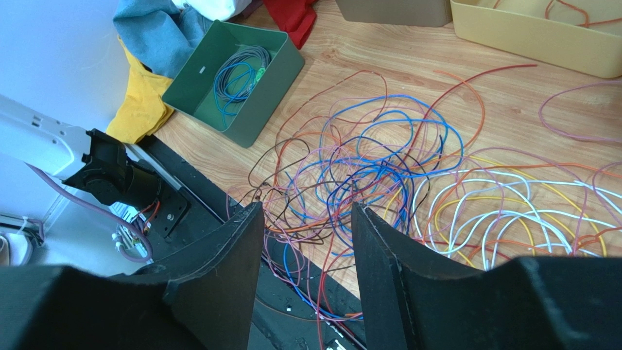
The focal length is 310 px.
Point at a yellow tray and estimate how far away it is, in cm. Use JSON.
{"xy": [510, 27], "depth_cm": 32.7}
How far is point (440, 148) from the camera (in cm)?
35.6
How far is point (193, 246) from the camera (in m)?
0.093
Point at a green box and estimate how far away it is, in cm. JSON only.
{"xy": [188, 95], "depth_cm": 59.0}
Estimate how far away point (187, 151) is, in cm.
57.6
